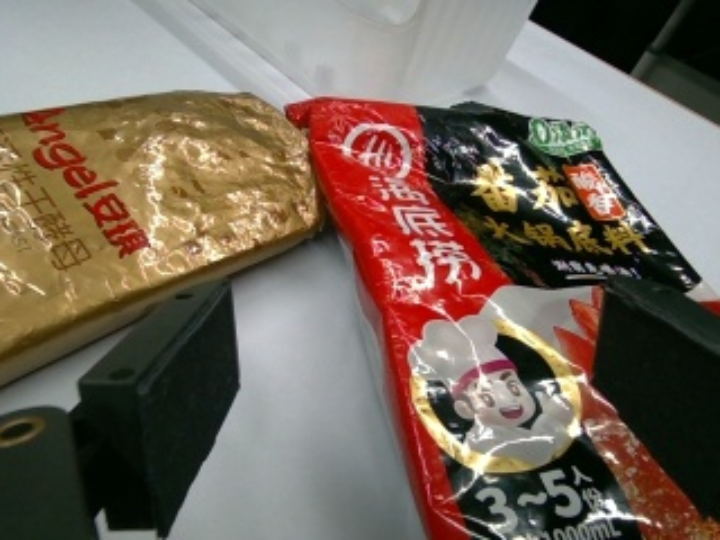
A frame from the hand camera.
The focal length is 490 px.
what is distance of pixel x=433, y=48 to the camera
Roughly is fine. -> approx. 228 millimetres
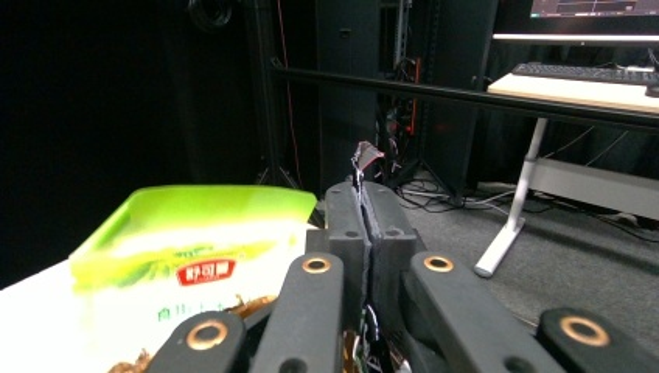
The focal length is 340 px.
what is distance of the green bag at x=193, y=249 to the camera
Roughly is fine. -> approx. 228 millimetres
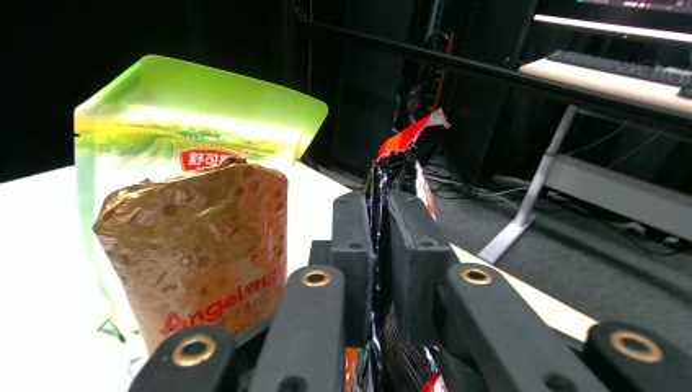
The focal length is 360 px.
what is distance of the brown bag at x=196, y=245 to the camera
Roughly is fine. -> approx. 169 millimetres
